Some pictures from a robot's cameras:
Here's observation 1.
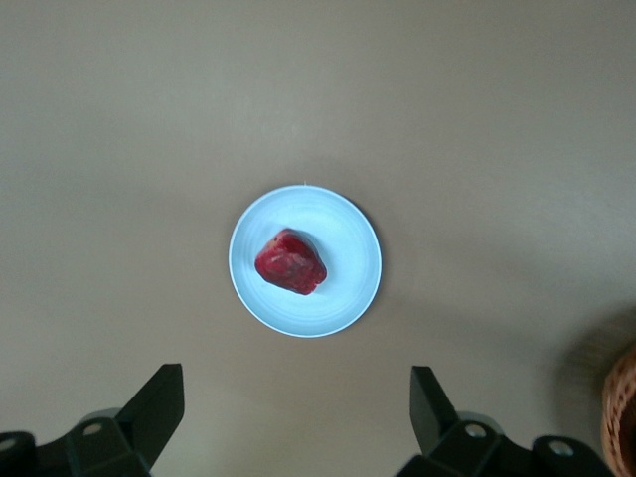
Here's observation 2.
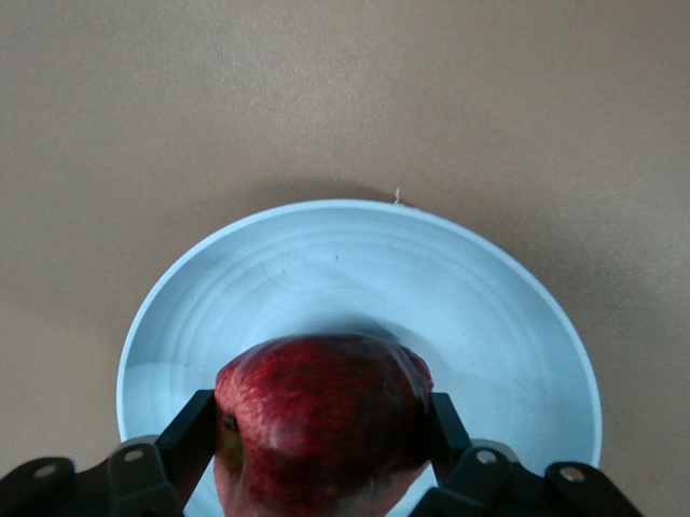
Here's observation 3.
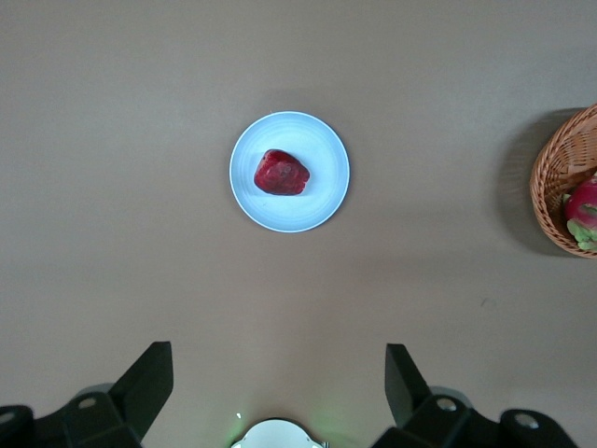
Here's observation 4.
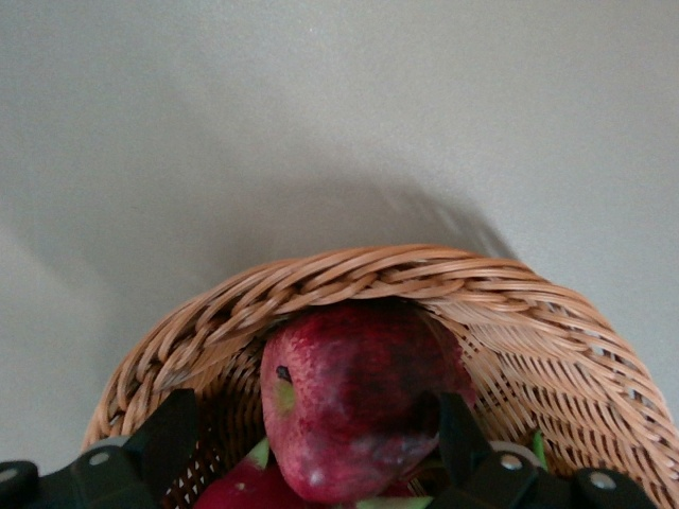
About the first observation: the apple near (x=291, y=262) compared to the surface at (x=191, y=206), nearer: The apple near (x=291, y=262).
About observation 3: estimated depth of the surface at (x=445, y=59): 580 mm.
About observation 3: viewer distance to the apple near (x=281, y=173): 556 mm.
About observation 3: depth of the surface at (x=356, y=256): 648 mm.
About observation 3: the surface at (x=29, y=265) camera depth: 672 mm.
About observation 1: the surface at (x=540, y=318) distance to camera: 485 mm.
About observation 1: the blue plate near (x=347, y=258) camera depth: 503 mm.
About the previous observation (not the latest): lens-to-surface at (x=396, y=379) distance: 130 mm.
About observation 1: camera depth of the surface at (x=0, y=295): 604 mm.
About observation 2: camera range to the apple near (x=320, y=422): 123 mm.
